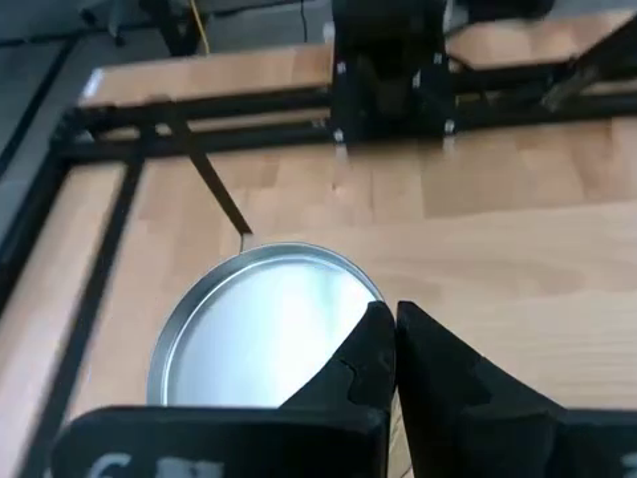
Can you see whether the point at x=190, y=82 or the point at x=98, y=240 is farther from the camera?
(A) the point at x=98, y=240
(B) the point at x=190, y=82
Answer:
B
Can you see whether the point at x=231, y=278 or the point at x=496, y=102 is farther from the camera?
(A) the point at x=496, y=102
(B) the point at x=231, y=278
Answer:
A
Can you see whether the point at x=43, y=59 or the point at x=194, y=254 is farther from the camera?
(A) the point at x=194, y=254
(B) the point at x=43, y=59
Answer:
B
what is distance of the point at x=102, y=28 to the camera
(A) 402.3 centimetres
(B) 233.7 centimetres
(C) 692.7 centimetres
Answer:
B
